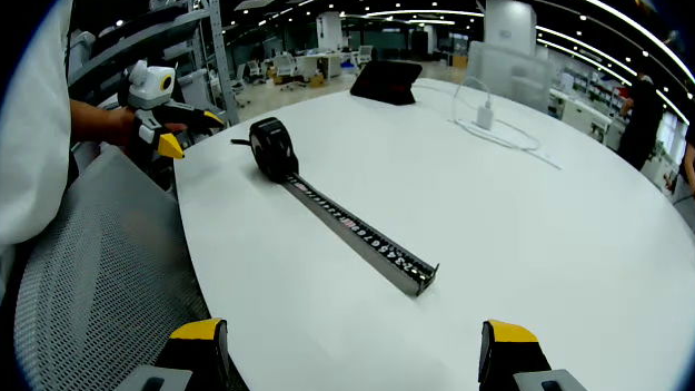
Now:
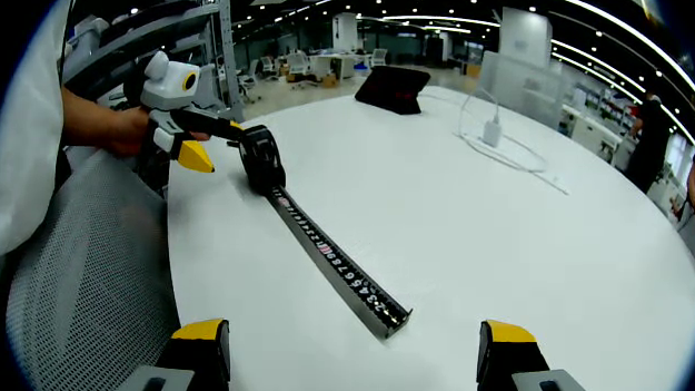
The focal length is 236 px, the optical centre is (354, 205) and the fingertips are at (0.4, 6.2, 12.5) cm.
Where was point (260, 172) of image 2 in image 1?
[273, 159]
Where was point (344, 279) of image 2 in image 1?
[370, 248]
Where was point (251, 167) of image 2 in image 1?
[264, 158]
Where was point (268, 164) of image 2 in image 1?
[282, 153]
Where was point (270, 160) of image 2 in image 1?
[284, 149]
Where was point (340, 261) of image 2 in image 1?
[365, 232]
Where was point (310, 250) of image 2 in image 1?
[333, 226]
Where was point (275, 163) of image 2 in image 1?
[288, 152]
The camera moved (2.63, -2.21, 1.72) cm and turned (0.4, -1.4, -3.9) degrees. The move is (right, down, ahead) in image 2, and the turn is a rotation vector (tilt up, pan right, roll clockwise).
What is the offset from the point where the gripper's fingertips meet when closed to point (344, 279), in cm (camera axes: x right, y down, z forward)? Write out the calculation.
In image 1: (370, 248)
Lens distortion: small
With the camera's turn undone = (370, 248) rotated by (-0.4, 1.4, 3.9) degrees = (373, 251)
Shift in x = 373 − 344 = 29 px
Pixels from centre = 373 − 354 = 19 px
Depth = (focal length × move right − pixels from centre × move ahead) ÷ shift = (236 × 2.63 − 19 × 1.72) ÷ 29 = (620.68 − 32.68) ÷ 29 = 588 ÷ 29 = 20.3 cm
Right of the camera = (x − centre x) × depth ÷ focal length = (344 − 354) × 20.3 ÷ 236 = -0.9 cm
Down from the camera = (y − centre y) × depth ÷ focal length = (279 − 205) × 20.3 ÷ 236 = 6.4 cm
From the fingertips = (right, down, depth) − fingertips = (-0.9, 6.4, 20.3) − (0.4, 6.2, 12.5) = (-1.3, 0.2, 7.8) cm
Is that point where the fingertips would close? no
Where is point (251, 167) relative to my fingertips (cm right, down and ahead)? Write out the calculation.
In image 1: (264, 158)
Lens distortion: too large to triangulate
Estimated depth ≈ 30.1 cm
Right of the camera ≈ -14.2 cm
Down from the camera ≈ -5.2 cm
From the fingertips = (right, down, depth) − fingertips = (-14.2, -5.2, 30.1) − (0.4, 6.2, 12.5) = (-14.6, -11.4, 17.6) cm
Is that point where the fingertips would close? no
